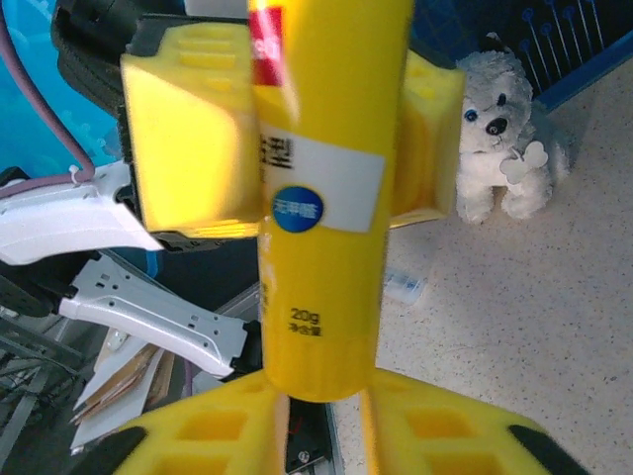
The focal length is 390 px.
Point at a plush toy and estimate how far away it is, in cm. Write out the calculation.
Location: (512, 148)
Edges: (512, 53), (512, 217)
Apparent size = 217 - 53 = 164 px
Actual size: about 20.5 cm
Distance = focal length * actual size / apparent size = 390 * 20.5 / 164 = 48.8 cm
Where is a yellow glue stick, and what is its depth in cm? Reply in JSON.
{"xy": [328, 56], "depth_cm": 5.2}
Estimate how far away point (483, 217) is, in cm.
55.4
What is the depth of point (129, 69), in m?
0.067
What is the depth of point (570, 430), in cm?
34.6
